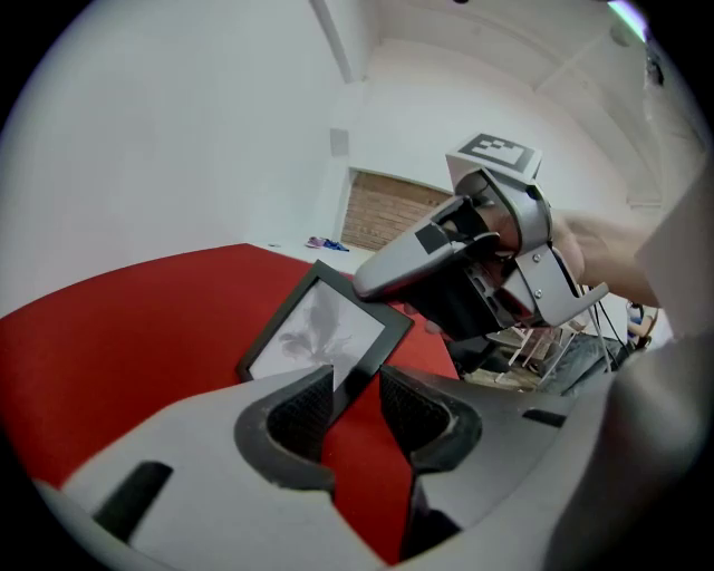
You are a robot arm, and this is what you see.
Which object has the greater depth, the spot at pixel 353,148 or the spot at pixel 488,226? the spot at pixel 353,148
Give me the range from the camera to the spot at pixel 307,185. (Unit: centimetres) 102.9cm
Distance of the spot at pixel 312,151 from the lens? (Unit: centimetres) 93.2cm
What's the depth of the spot at pixel 256,260 in this frame? (Unit: centimetres) 51.0cm
The spot at pixel 222,196 or the spot at pixel 438,251, farther from camera? the spot at pixel 222,196
